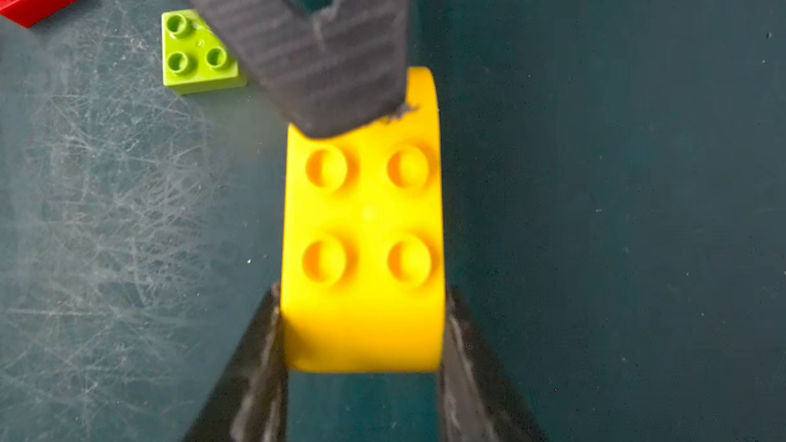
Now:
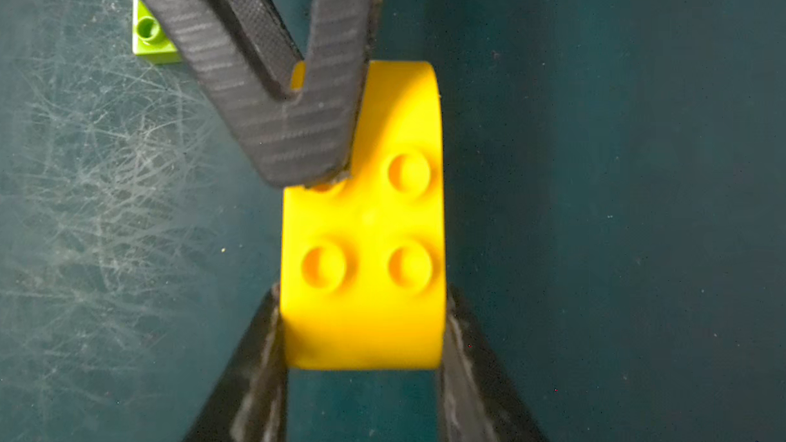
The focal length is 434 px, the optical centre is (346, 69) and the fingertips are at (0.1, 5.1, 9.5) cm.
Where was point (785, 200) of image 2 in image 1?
[754, 188]
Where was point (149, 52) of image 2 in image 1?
[177, 83]
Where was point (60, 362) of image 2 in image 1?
[101, 376]
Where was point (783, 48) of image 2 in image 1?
[741, 50]
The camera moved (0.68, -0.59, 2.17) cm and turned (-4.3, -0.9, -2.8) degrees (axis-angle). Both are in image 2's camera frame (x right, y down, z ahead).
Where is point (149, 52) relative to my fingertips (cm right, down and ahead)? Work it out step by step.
Match in image 1: (177, 83)
Lens distortion: small
With the camera's turn undone = (177, 83) rotated by (4.3, 0.9, 2.8) degrees = (185, 42)
Disparity in x = 185 − 149 = 36 px
Pixels from centre = 185 − 346 = -161 px
Depth = (focal length × move right − pixels from centre × move ahead) / disparity = (434 × 0.68 − (-161) × 2.17) / 36 = (295.12 − (-349.37)) / 36 = 644.49 / 36 = 17.9 cm
Right of the camera = (x − centre x) × depth / focal length = (149 − 346) × 17.9 / 434 = -8.1 cm
Down from the camera = (y − centre y) × depth / focal length = (52 − 69) × 17.9 / 434 = -0.7 cm
Offset = (right, down, depth) − fingertips = (-8.1, -0.7, 17.9) − (0.1, 5.1, 9.5) = (-8.2, -5.8, 8.4) cm
Is that point where the fingertips would close? no
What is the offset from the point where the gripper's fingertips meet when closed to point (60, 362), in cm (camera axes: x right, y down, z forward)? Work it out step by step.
Match in image 1: (101, 376)
Lens distortion: small
With the camera's turn undone = (101, 376) rotated by (4.3, 0.9, 2.8) degrees = (108, 316)
Disparity in x = 108 − 60 = 48 px
Pixels from centre = 108 − 346 = -238 px
Depth = (focal length × move right − pixels from centre × move ahead) / disparity = (434 × 0.68 − (-238) × 2.17) / 48 = (295.12 − (-516.46)) / 48 = 811.58 / 48 = 16.9 cm
Right of the camera ≈ -11.2 cm
Down from the camera ≈ 10.7 cm
Offset = (right, down, depth) − fingertips = (-11.2, 10.7, 16.9) − (0.1, 5.1, 9.5) = (-11.3, 5.6, 7.4) cm
Is that point where the fingertips would close? no
